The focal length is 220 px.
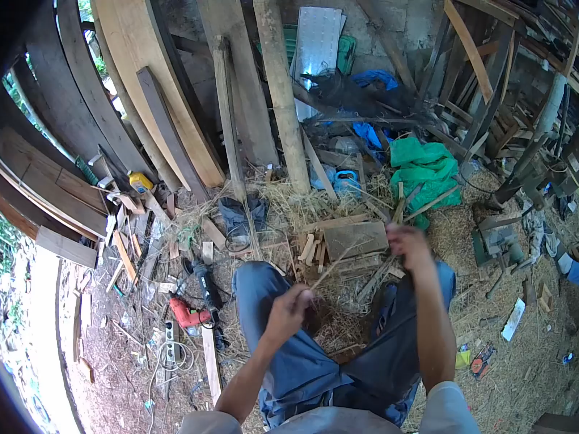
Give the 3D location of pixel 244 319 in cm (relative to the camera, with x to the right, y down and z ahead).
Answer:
(-10.2, 22.3, 44.9)

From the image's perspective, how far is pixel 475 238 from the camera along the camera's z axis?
0.73m

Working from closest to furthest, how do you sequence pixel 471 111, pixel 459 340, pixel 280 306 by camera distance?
pixel 280 306 < pixel 459 340 < pixel 471 111

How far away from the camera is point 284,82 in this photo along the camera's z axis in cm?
68.3

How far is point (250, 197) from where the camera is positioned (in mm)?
1053

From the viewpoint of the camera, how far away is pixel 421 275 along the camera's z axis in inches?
14.25

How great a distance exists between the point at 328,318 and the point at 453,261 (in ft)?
1.94

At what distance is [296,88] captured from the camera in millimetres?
987

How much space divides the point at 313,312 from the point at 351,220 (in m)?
0.39

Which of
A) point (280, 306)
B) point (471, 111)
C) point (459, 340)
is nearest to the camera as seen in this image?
point (280, 306)

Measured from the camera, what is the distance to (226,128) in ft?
2.70

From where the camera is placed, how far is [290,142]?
84.4 centimetres

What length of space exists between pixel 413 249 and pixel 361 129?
760 mm

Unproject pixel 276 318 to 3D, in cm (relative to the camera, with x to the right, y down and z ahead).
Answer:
(-2.6, 17.6, 36.0)

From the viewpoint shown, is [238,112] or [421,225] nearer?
[421,225]

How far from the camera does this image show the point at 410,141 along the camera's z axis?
0.79 meters

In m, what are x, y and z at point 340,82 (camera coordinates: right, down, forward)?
(0.211, -0.596, 0.839)

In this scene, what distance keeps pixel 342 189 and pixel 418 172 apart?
13.36 inches

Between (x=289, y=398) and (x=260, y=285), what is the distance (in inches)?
10.65

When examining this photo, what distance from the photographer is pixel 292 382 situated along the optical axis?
0.39m

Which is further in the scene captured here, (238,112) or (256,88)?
(238,112)

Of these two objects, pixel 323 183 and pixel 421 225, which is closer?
pixel 421 225

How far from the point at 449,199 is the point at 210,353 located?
1.24 metres
